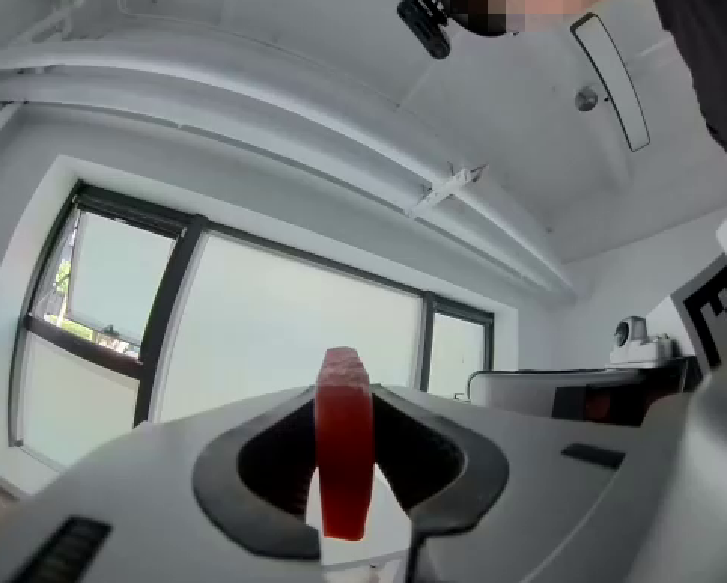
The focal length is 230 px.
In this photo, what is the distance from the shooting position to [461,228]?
121.1cm

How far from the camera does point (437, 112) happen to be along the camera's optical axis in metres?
1.14

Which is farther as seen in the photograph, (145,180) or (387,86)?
(387,86)

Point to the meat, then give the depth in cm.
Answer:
(343,442), 6.4 cm

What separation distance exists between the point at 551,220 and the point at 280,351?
8.984ft

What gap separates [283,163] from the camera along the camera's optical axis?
37.67 inches

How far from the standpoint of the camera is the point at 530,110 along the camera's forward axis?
975mm

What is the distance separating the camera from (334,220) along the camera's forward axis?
1.15 meters

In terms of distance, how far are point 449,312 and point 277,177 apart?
1.57m

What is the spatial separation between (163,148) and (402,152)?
115.3 centimetres

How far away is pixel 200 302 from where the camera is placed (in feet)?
3.49

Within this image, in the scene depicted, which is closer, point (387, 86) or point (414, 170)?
point (414, 170)

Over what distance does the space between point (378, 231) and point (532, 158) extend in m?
1.31

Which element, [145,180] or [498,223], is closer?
[145,180]

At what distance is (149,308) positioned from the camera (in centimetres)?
94.7

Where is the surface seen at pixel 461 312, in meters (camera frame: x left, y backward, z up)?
(-0.830, -1.872, -0.185)

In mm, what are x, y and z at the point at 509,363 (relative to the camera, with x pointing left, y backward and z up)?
(-1294, -1825, -651)

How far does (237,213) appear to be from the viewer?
976 mm
